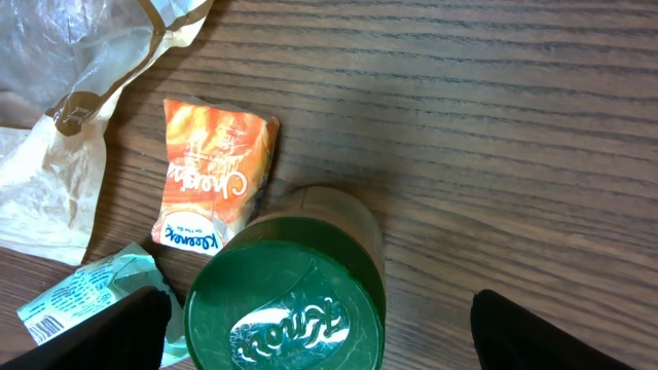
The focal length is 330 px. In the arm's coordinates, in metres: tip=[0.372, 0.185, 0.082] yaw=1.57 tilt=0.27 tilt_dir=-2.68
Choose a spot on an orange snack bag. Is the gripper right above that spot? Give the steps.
Orange snack bag: at (220, 138)
Going straight down, the gripper lands at: (327, 296)
Error right in the image ≈ -0.057 m
Error up in the image ≈ 0.044 m
Image right, in the arm's axes = (cos(yaw), sin(yaw)) = (cos(1.57), sin(1.57)) = (0.001, 1.000)
Image up, in the arm's axes = (-sin(yaw), cos(yaw)) = (-1.000, 0.001)
Move = error right × image right + error up × image up = -0.057 × (0.001, 1.000) + 0.044 × (-1.000, 0.001) = (-0.044, -0.057) m
Target = tip + move = (0.372, 0.185) + (-0.044, -0.057) = (0.328, 0.128) m
Length of the move = √((-0.044)² + (-0.057)²) = 0.072 m
Lined up (within 0.02 m)? 0.072 ≥ 0.02, so no
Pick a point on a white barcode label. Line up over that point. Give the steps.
White barcode label: at (46, 328)
Going straight down, the gripper lands at: (327, 296)
Error right in the image ≈ -0.181 m
Error up in the image ≈ -0.073 m
Image right, in the arm's axes = (cos(yaw), sin(yaw)) = (cos(1.57), sin(1.57)) = (0.001, 1.000)
Image up, in the arm's axes = (-sin(yaw), cos(yaw)) = (-1.000, 0.001)
Move = error right × image right + error up × image up = -0.181 × (0.001, 1.000) + (-0.073) × (-1.000, 0.001) = (0.073, -0.181) m
Target = tip + move = (0.372, 0.185) + (0.073, -0.181) = (0.445, 0.004) m
Length of the move = √(0.073² + (-0.181)²) = 0.195 m
Lined up already (within 0.02 m)? 0.195 ≥ 0.02, so no
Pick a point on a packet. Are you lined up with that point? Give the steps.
Packet: at (106, 281)
Going straight down, the gripper lands at: (327, 296)
Error right in the image ≈ -0.118 m
Error up in the image ≈ -0.028 m, after correcting for the viewing angle (in raw pixels, the point is above the landing spot)
Image right, in the arm's axes = (cos(yaw), sin(yaw)) = (cos(1.57), sin(1.57)) = (0.001, 1.000)
Image up, in the arm's axes = (-sin(yaw), cos(yaw)) = (-1.000, 0.001)
Move = error right × image right + error up × image up = -0.118 × (0.001, 1.000) + (-0.028) × (-1.000, 0.001) = (0.028, -0.118) m
Target = tip + move = (0.372, 0.185) + (0.028, -0.118) = (0.400, 0.067) m
Length of the move = √(0.028² + (-0.118)²) = 0.121 m
Lined up (within 0.02 m)? 0.121 ≥ 0.02, so no
